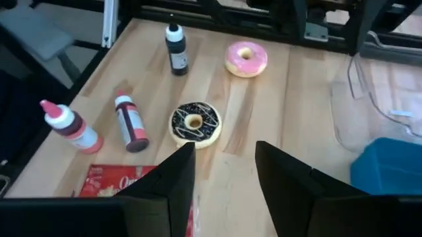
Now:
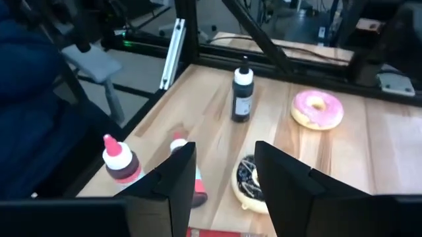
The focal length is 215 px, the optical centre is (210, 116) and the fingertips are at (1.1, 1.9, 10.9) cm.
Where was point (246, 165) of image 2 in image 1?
[179, 113]
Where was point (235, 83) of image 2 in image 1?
[168, 41]
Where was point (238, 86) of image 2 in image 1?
[170, 43]
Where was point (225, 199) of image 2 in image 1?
[165, 142]
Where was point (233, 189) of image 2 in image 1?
[170, 133]
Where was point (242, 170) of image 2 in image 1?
[176, 117]
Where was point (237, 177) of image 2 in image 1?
[171, 123]
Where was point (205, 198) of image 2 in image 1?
[146, 142]
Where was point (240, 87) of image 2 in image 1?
[172, 43]
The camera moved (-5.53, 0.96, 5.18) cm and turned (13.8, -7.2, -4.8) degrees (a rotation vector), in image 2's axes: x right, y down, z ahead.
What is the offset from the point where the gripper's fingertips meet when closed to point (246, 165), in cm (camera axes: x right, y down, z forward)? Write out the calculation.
In image 1: (179, 113)
Lens distortion: small
Corrected for the turn = (179, 113) rotated by (-13.8, 7.2, 4.8) degrees = (204, 164)
Disparity in x = 204 - 246 = -42 px
Pixels from centre = 204 - 210 = -6 px
Depth = (focal length · move right - pixels from centre · move ahead) / disparity = (215 · (-5.53) - (-6) · 5.18) / (-42) = (-1188.95 - (-31.08)) / (-42) = -1157.87 / (-42) = 27.6 cm
Right of the camera = (x - centre x) · depth / focal length = (246 - 210) · 27.6 / 215 = 4.6 cm
Down from the camera = (y - centre y) · depth / focal length = (165 - 116) · 27.6 / 215 = 6.3 cm
Offset = (right, down, depth) - fingertips = (4.6, 6.3, 27.6) - (1.1, 1.9, 10.9) = (3.5, 4.4, 16.7) cm
Between the fingers? no
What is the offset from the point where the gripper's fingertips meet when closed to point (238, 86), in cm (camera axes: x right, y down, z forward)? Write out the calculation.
In image 1: (170, 43)
Lens distortion: small
Corrected for the turn = (170, 43) rotated by (-13.8, 7.2, 4.8) degrees = (203, 96)
Disparity in x = 203 - 238 = -35 px
Pixels from centre = 203 - 210 = -7 px
Depth = (focal length · move right - pixels from centre · move ahead) / disparity = (215 · (-5.53) - (-7) · 5.18) / (-35) = (-1188.95 - (-36.26)) / (-35) = -1152.69 / (-35) = 32.9 cm
Right of the camera = (x - centre x) · depth / focal length = (238 - 210) · 32.9 / 215 = 4.3 cm
Down from the camera = (y - centre y) · depth / focal length = (86 - 116) · 32.9 / 215 = -4.6 cm
Offset = (right, down, depth) - fingertips = (4.3, -4.6, 32.9) - (1.1, 1.9, 10.9) = (3.2, -6.5, 22.0) cm
Between the fingers? no
